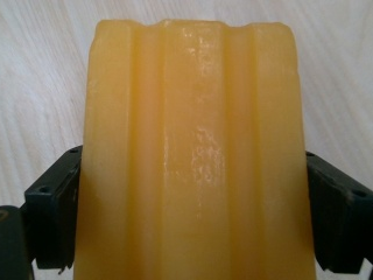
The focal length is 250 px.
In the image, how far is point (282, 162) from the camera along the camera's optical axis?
0.080 meters

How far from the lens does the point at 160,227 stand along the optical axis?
0.072 m

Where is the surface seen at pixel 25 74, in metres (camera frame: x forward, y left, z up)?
(0.118, 0.080, 0.033)

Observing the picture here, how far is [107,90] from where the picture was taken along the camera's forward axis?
7.8 cm

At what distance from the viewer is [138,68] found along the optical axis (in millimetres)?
80

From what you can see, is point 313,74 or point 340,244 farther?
point 313,74

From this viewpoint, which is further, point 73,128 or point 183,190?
point 73,128

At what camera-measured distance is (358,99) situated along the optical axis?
0.134m

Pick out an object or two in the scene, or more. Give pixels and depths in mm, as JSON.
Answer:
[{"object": "ridged orange block", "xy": [194, 157], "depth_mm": 76}]

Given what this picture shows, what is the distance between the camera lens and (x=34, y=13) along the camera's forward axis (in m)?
0.121

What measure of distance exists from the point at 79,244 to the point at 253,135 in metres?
0.061

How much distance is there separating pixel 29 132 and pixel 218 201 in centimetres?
9.6

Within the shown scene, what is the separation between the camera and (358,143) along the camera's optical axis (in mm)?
132

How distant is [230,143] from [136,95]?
0.033 meters

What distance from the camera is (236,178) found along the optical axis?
0.255ft

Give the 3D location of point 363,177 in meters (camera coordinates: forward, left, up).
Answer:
(0.130, -0.085, -0.018)

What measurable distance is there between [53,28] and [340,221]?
0.466 feet
